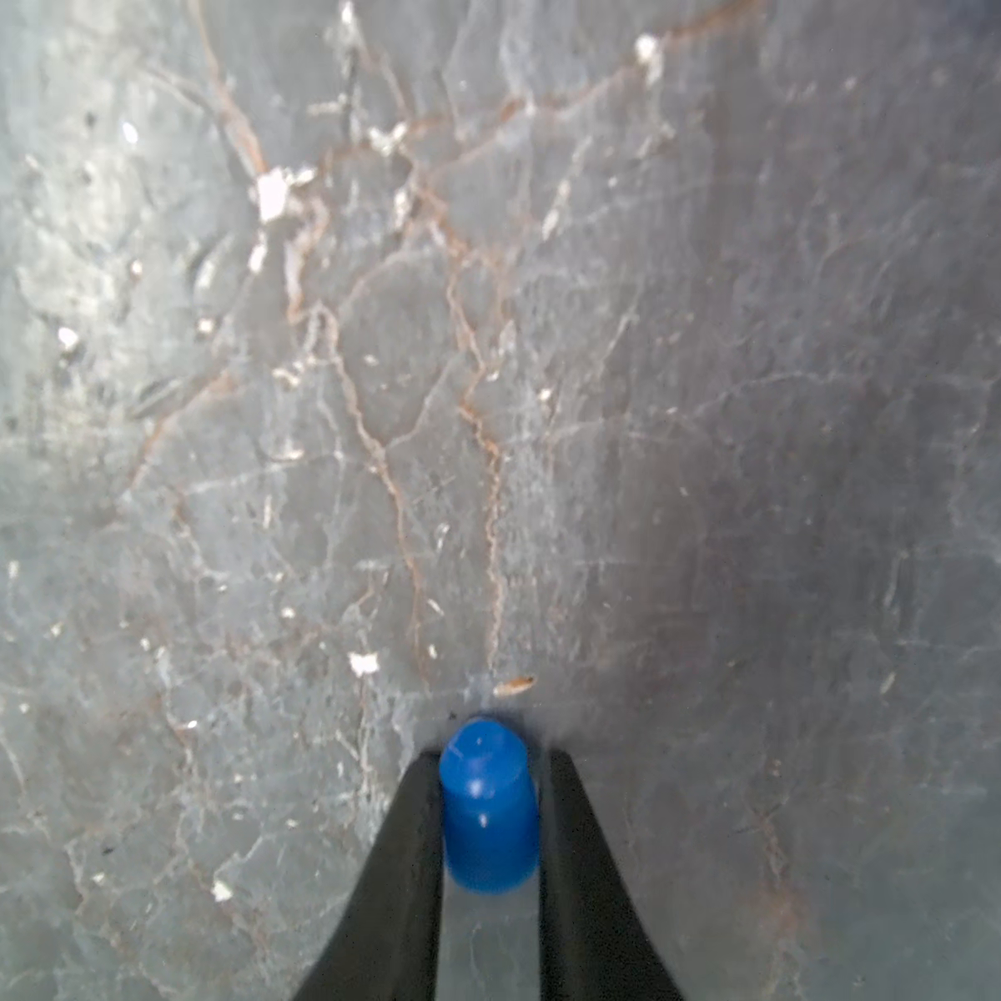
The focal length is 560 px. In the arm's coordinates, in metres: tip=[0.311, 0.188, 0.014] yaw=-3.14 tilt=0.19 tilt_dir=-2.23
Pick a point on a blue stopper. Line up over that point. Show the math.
Blue stopper: pixel (489, 790)
Where the gripper would land: (482, 805)
Error right in the picture: about 0.000 m
Error up in the picture: about 0.010 m
Picture right, in the arm's axes = (cos(yaw), sin(yaw)) = (cos(-3.14), sin(-3.14)) = (-1.000, -0.002)
Picture up, in the arm's axes = (-sin(yaw), cos(yaw)) = (0.002, -1.000)
Move = error right * picture right + error up * picture up = 0.000 * (-1.000, -0.002) + 0.010 * (0.002, -1.000) = (0.000, -0.010) m
Goal = tip + move = (0.311, 0.188) + (0.000, -0.010) = (0.311, 0.178) m
Length of the move = sqrt(0.000^2 + (-0.010)^2) = 0.010 m
Lined up before the move (within 0.02 m)? 0.010 < 0.02, so yes
